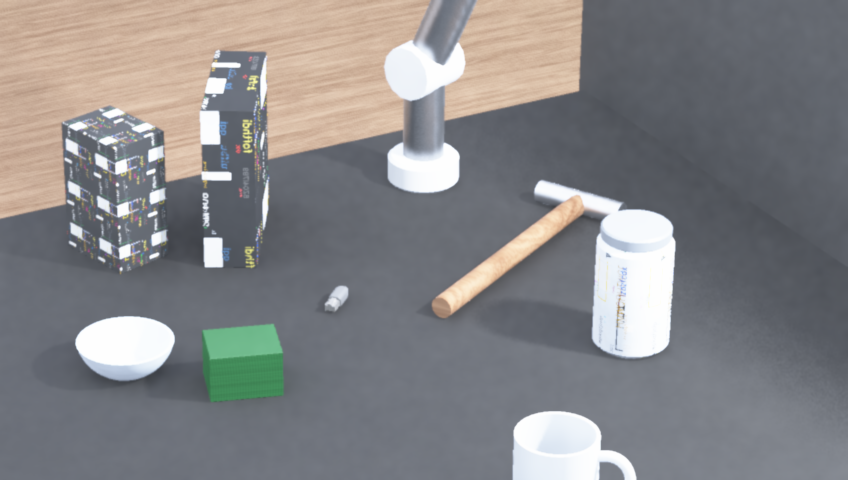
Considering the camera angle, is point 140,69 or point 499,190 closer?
point 499,190

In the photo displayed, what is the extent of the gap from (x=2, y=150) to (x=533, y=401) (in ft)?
7.15

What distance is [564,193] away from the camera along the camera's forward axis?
10.103ft

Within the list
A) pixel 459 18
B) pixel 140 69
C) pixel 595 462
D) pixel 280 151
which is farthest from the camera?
pixel 140 69

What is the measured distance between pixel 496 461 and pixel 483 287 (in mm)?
346

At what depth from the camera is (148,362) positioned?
8.836 ft

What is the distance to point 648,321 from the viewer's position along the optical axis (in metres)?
2.75

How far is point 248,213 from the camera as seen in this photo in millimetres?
2920

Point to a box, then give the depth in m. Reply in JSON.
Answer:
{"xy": [242, 363], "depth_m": 2.673}

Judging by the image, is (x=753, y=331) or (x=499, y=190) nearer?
(x=753, y=331)

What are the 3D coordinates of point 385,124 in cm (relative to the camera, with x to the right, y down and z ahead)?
(-7.1, -21.2, 479.0)

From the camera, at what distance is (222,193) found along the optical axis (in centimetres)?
290.9

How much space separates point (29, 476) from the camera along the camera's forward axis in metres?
2.56

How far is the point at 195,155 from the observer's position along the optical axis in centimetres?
466.1

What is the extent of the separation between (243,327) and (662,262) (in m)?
0.44

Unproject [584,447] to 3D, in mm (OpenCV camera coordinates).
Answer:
(154, 199, 2502)

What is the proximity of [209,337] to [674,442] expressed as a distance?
19.33 inches

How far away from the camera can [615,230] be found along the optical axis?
2.73m
